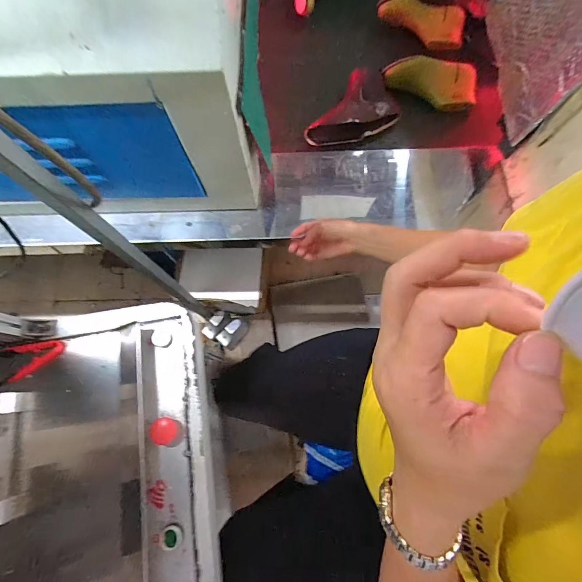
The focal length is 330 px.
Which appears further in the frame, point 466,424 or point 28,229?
point 28,229

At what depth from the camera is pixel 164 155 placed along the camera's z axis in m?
0.594

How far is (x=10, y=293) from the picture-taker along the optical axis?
4.877ft

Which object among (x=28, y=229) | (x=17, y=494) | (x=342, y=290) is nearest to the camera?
(x=17, y=494)

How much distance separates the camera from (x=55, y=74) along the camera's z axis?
43.1 centimetres

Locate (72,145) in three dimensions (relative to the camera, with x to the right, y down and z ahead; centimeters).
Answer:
(-37.5, -24.9, 56.1)

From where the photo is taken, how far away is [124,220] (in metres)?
0.773

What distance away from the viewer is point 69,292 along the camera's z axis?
1.538 meters

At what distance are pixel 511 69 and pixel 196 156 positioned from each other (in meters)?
0.694

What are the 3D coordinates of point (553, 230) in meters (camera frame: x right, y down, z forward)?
(0.202, -0.046, 0.251)

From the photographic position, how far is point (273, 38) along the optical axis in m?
1.080

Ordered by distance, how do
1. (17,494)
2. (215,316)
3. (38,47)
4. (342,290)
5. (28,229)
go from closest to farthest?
(38,47), (17,494), (28,229), (215,316), (342,290)

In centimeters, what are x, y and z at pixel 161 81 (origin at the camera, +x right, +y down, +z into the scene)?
(-17.4, -28.2, 44.0)

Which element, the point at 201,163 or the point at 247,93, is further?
the point at 247,93

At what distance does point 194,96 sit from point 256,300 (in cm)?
78.0

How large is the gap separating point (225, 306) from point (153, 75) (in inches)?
37.71

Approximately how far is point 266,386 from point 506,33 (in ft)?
3.325

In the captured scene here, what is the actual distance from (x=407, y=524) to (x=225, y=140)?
1.855ft

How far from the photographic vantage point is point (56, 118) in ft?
1.672

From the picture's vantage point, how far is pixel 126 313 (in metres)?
0.568

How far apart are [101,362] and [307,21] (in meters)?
1.212

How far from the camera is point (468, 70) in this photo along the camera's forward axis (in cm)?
82.8

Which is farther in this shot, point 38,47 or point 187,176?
point 187,176
